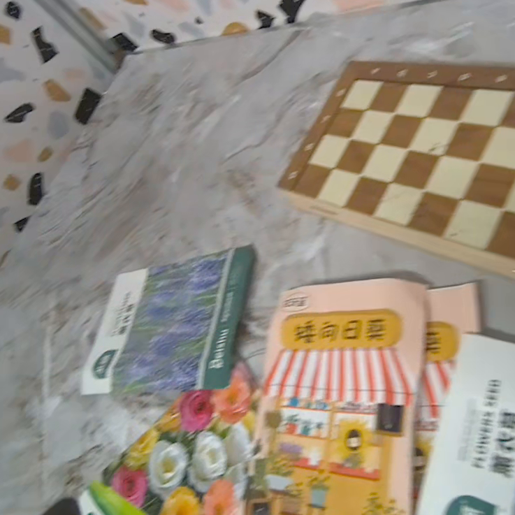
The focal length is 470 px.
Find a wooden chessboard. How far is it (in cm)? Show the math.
Pixel: (506, 167)
Edge pixels: (452, 258), (514, 67)
Size in the image = √((514 - 452)² + (258 - 67)²) = 201 px
True size ≈ 12.4 cm
Distance = focal length × true size / size in the image = 470 × 12.4 / 201 = 29.0 cm
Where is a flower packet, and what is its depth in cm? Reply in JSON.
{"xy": [325, 513], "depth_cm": 26.0}
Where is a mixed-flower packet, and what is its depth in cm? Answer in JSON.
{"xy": [162, 502], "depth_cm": 32.1}
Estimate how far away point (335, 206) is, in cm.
32.8
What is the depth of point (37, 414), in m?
0.433
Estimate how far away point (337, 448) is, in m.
0.272
